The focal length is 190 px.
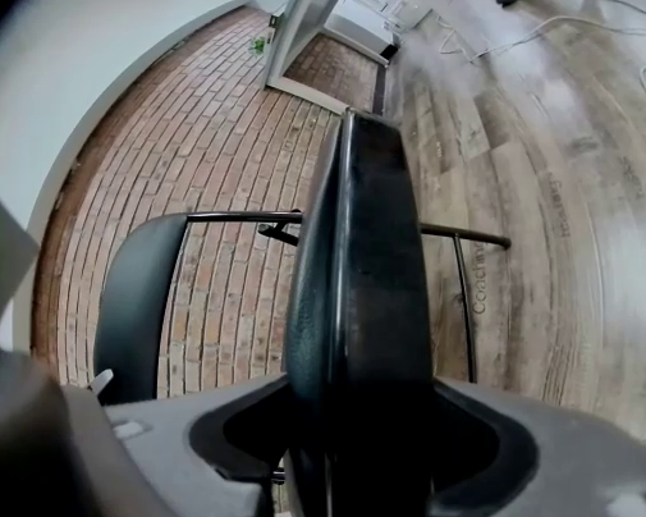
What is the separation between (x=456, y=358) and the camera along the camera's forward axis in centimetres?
38.9

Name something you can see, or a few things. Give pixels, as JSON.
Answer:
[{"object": "thin frame bar", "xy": [459, 234]}, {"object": "backrest", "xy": [133, 298]}, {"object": "seat", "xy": [363, 311]}]

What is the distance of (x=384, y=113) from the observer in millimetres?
1173

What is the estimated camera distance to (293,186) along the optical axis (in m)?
0.848

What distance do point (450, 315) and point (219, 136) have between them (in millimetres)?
1119

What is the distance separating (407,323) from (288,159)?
938mm

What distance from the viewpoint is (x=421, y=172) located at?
70.1 cm

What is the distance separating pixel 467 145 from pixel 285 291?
0.843 meters

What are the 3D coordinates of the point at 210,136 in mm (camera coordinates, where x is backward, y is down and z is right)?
(-759, -534, -504)

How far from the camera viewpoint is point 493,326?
1.069ft

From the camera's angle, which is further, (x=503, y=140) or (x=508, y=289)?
(x=503, y=140)

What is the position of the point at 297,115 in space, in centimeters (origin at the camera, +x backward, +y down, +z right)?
(-93.5, -75.1, -15.7)

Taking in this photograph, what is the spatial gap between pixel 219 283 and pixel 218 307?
0.279ft

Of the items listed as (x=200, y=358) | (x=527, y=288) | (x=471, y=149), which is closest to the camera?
(x=527, y=288)

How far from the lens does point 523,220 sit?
0.310 m

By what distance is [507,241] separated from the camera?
13.30 inches

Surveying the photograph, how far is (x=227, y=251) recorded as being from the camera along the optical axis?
0.701 m

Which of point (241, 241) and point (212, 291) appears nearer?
point (212, 291)
